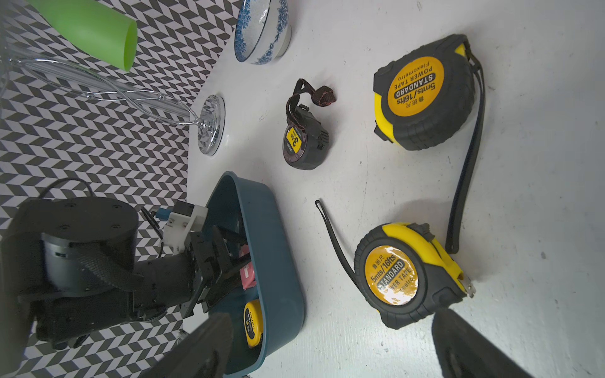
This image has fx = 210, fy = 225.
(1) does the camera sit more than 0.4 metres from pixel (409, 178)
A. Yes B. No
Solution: B. No
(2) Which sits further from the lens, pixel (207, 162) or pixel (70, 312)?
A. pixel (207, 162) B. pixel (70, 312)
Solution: A. pixel (207, 162)
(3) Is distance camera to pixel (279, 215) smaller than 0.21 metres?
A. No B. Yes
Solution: A. No
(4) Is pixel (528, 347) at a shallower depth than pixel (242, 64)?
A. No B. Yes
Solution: B. Yes
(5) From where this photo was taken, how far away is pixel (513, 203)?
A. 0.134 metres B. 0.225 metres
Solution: A. 0.134 metres
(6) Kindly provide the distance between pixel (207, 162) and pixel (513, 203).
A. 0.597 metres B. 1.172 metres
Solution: A. 0.597 metres
